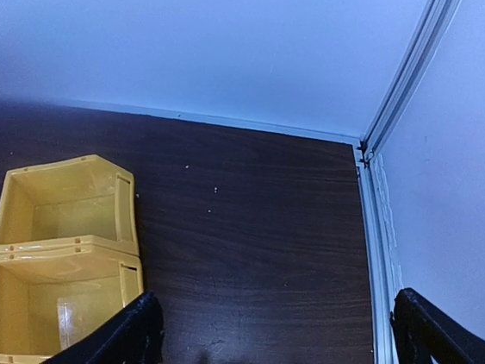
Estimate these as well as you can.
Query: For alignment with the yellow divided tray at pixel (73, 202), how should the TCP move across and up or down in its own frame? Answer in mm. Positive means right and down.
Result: -289, 113
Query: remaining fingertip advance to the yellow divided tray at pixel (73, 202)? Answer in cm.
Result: 22.7
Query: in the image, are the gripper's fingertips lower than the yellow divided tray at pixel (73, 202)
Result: yes
